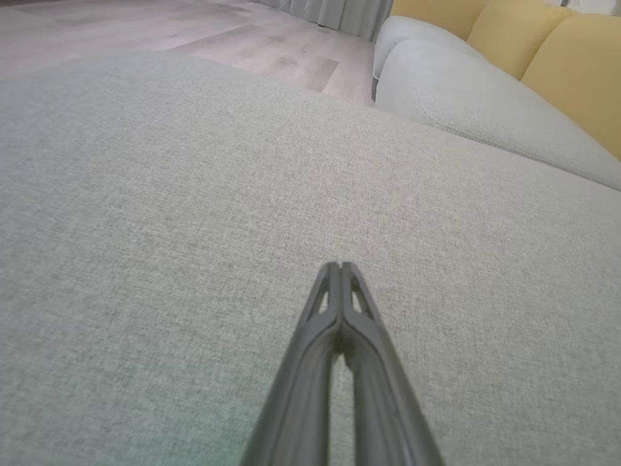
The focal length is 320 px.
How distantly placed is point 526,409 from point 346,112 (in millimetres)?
313

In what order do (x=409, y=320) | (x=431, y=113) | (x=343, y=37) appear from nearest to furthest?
(x=409, y=320), (x=431, y=113), (x=343, y=37)

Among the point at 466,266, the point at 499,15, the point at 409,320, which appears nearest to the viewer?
the point at 409,320

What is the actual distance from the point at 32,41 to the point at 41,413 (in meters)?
1.729

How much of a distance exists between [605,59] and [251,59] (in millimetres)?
1550

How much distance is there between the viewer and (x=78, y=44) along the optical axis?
1.359 m

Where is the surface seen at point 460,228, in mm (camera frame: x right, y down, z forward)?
(108, -3, 218)

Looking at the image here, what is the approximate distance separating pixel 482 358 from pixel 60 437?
6.94 inches

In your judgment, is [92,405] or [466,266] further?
[466,266]

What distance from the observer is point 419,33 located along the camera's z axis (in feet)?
5.076

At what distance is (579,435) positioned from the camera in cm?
13.0

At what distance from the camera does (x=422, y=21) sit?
2.204 meters

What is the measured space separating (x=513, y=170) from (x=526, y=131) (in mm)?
387

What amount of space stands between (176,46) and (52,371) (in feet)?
6.143

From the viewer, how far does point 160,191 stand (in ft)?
0.619

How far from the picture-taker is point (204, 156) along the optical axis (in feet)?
0.727

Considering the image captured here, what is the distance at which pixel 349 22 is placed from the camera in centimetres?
320.9

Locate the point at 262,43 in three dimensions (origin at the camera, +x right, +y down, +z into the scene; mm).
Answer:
(-297, -1195, 2059)

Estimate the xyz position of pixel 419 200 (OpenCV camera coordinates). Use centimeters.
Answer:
(8.2, -2.4, 23.4)

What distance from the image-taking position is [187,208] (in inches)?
7.19

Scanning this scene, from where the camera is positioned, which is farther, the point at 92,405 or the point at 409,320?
the point at 409,320

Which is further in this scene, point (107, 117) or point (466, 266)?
point (107, 117)

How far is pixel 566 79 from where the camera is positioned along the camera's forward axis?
3.525 feet
